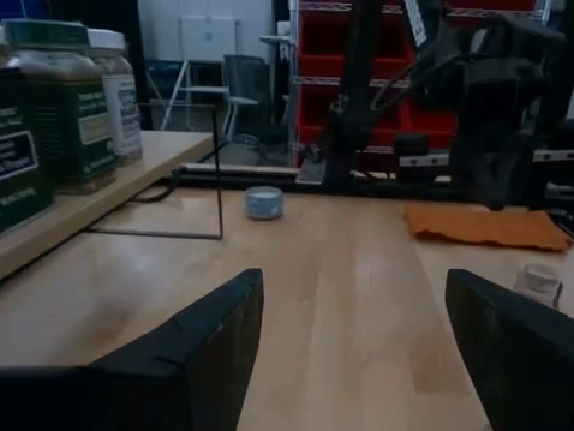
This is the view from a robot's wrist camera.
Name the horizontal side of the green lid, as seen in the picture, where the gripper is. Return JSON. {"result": "right"}
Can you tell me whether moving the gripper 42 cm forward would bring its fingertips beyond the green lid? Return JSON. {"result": true}
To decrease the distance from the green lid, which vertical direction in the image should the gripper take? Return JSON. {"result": "up"}
